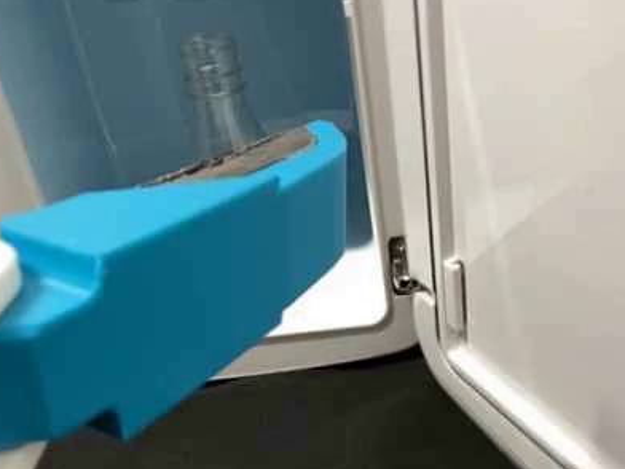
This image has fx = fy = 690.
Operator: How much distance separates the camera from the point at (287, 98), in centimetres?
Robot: 53.7
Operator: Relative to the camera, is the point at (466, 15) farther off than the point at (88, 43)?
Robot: nope
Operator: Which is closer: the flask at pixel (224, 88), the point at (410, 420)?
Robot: point at (410, 420)
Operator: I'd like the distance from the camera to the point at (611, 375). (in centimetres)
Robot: 23.5
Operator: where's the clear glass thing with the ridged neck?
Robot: inside the white compartment, behind the blue gripper
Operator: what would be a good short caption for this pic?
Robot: blue gripper reaching into an open compartment
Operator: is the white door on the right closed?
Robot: no, it's swung open.
